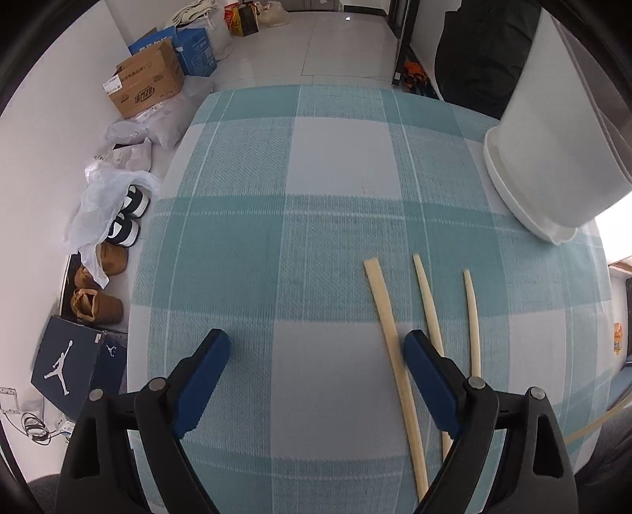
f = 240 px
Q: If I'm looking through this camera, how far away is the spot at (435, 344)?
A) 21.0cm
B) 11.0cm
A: B)
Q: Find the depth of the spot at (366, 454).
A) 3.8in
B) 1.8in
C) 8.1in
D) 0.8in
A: A)
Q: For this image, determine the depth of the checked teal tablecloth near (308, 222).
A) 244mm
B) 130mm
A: B)
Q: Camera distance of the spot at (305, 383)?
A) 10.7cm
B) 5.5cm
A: A)
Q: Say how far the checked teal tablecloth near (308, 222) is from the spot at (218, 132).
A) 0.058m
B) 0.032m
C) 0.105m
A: C)
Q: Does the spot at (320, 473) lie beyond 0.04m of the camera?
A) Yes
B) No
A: A)
